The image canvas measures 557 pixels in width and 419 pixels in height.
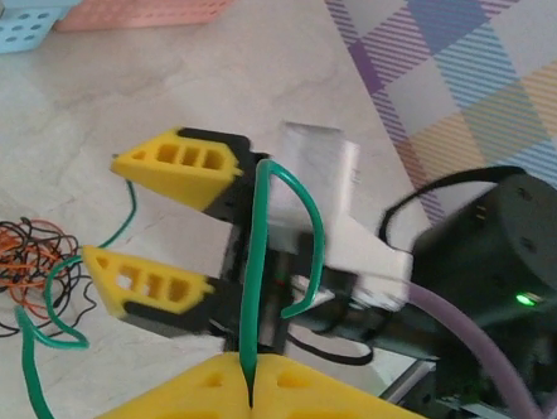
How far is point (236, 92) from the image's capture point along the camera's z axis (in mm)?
534

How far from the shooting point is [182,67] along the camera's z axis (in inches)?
19.43

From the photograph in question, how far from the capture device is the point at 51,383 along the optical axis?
0.321 m

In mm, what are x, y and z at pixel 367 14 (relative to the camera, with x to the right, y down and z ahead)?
(138, -305, 774)

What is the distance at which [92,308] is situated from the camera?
35.5 cm

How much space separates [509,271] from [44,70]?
1.210ft

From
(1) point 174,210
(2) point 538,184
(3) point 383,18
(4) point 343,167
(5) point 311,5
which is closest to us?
(4) point 343,167

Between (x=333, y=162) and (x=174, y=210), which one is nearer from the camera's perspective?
(x=333, y=162)

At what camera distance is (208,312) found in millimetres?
211

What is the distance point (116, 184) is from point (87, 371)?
0.147m

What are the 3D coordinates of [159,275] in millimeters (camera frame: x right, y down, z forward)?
(-53, 29, 216)

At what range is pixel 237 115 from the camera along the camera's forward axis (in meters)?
0.524

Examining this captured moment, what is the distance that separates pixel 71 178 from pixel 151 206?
0.071 meters

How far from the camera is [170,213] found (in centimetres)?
42.8

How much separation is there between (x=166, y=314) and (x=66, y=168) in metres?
0.218

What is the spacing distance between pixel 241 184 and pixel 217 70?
0.327 m

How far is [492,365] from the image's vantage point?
0.171 meters

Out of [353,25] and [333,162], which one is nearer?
[333,162]

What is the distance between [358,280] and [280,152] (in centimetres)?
5.4

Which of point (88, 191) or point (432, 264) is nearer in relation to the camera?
point (432, 264)

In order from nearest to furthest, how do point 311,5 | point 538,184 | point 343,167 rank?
point 343,167 → point 538,184 → point 311,5

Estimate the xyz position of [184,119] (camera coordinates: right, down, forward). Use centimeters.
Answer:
(-9.1, -8.7, 47.3)

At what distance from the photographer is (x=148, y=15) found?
0.455 m
